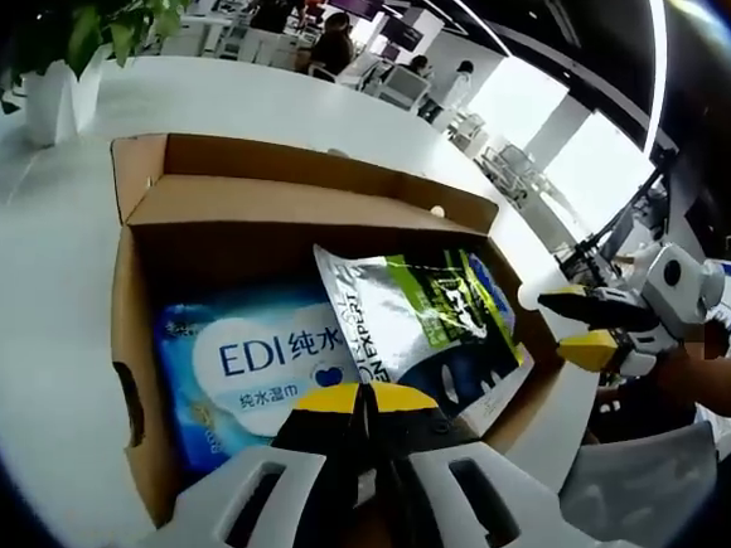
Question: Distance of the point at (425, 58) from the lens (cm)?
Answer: approx. 233.7 cm

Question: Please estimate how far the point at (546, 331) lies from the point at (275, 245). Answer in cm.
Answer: approx. 23.6 cm

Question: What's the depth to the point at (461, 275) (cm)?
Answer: approx. 21.1 cm

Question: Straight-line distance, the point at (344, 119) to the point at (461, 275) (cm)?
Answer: approx. 50.2 cm

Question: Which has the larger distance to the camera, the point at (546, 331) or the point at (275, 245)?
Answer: the point at (546, 331)

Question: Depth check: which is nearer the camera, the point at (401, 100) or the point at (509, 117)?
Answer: the point at (401, 100)

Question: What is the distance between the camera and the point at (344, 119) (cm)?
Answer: approx. 53.8 cm

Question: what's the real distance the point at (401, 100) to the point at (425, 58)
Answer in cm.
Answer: approx. 68.6 cm

